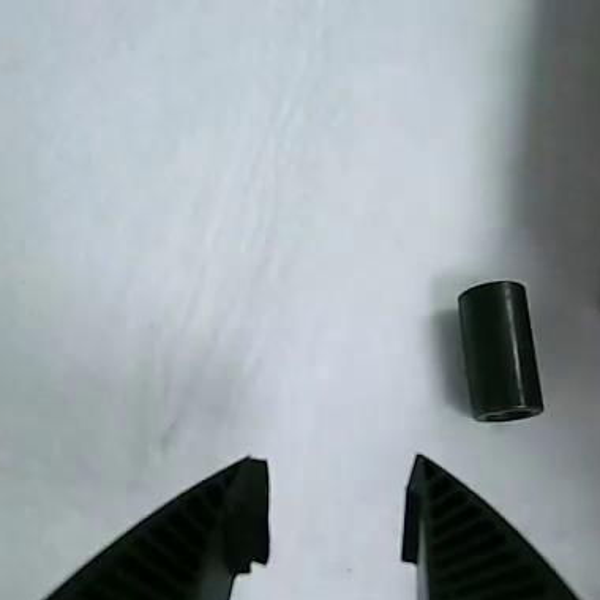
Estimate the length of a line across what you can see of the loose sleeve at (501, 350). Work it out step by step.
Real size ≈ 1.9 cm
Edges: (461, 357), (534, 346)
Size in pixels = √((534 − 461)² + (357 − 346)²) = 74 px
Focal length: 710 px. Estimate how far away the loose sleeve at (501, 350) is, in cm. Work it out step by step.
Distance from the camera = focal length × real size / size in pixels = 710 × 1.9 / 74 = 18.2 cm
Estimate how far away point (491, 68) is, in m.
0.23
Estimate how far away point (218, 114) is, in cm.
22.6
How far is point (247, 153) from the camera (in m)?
0.22
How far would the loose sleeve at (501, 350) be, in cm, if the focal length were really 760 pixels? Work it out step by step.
Distance from the camera = focal length × real size / size in pixels = 760 × 1.9 / 74 = 19.5 cm
